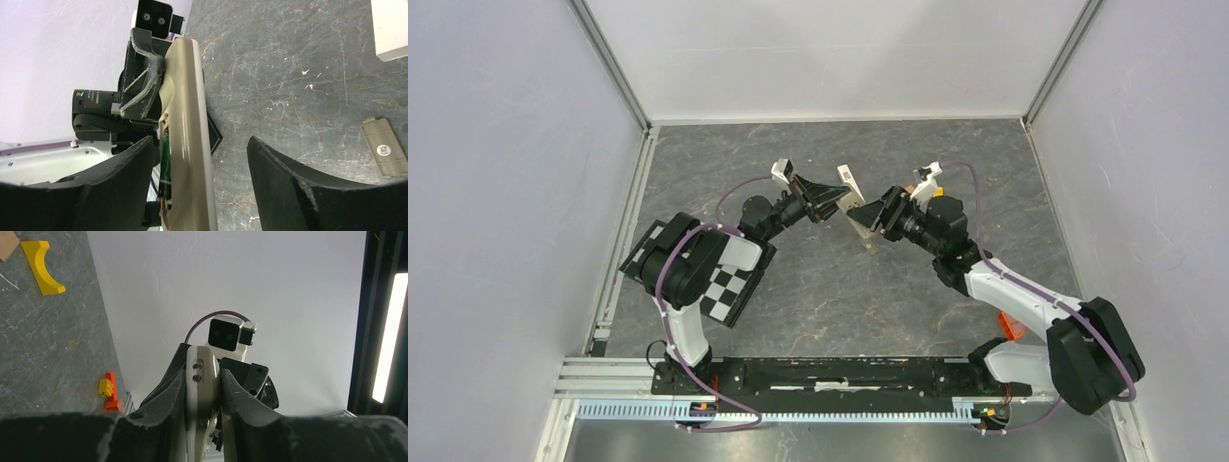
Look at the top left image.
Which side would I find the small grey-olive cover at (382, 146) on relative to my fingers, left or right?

Right

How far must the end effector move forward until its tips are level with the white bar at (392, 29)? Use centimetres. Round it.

Approx. 11cm

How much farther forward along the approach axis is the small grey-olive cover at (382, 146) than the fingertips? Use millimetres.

Approx. 26mm

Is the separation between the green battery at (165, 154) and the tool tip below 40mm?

Yes

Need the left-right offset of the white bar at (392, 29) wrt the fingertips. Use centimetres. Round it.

Right by 19cm

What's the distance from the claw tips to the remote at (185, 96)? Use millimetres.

Approx. 40mm

